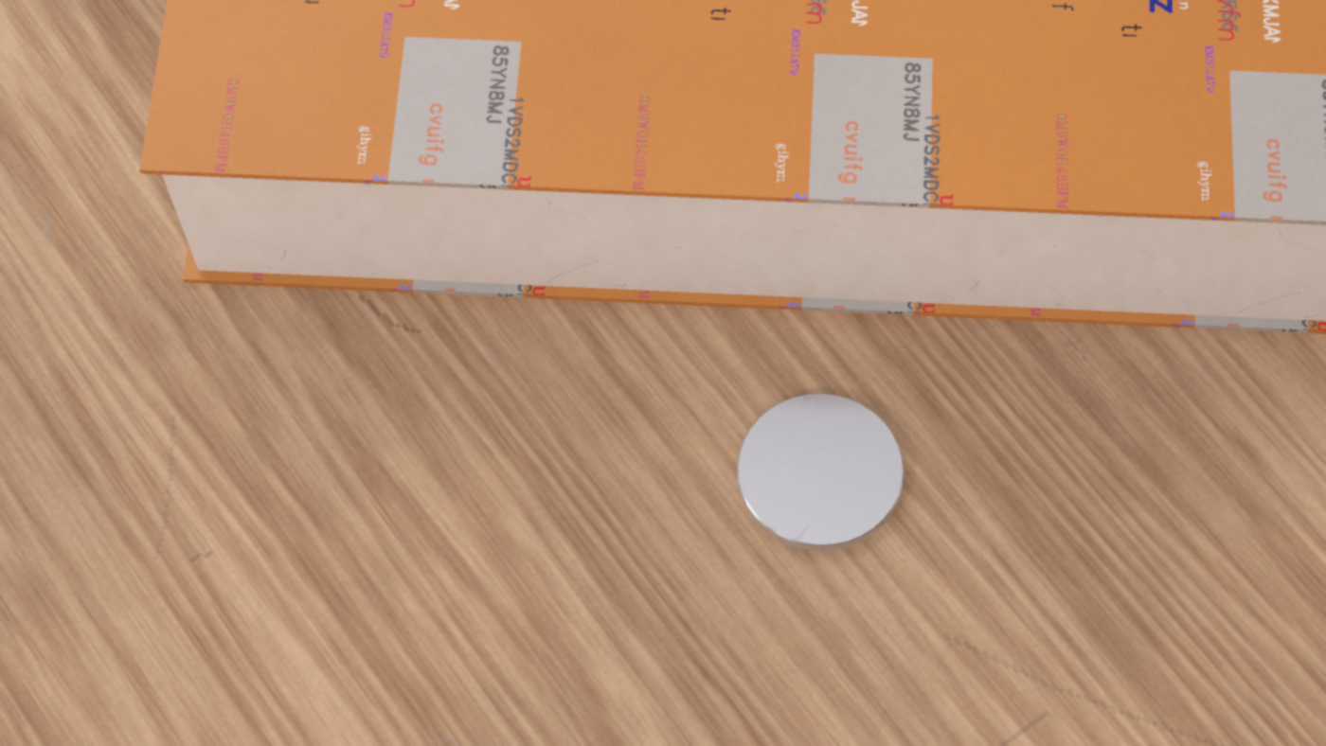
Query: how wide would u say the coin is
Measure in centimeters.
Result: About 2 centimetres.
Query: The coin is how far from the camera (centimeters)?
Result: The depth is 35 centimetres.
